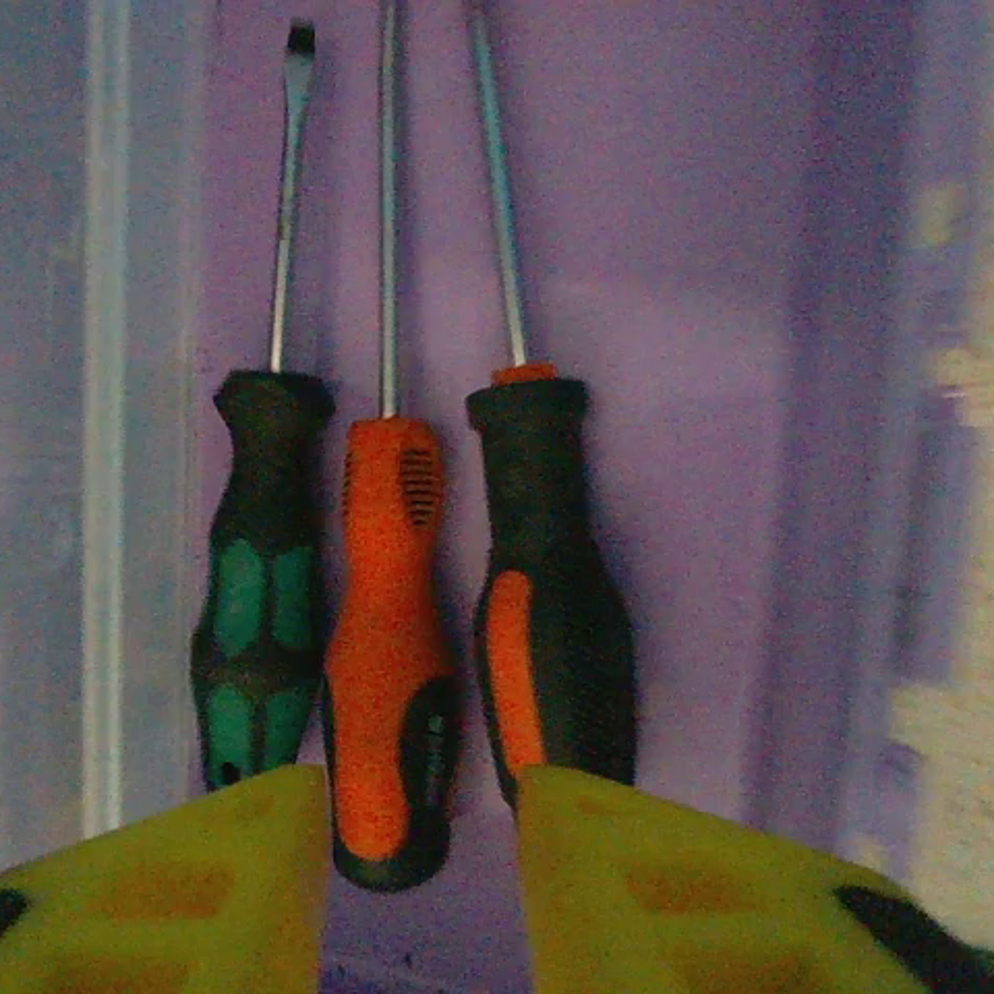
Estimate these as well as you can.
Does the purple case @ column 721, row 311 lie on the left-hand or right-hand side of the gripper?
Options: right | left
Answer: right
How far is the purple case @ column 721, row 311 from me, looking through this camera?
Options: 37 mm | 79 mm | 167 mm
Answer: 167 mm
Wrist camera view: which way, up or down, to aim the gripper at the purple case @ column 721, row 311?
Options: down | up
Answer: up
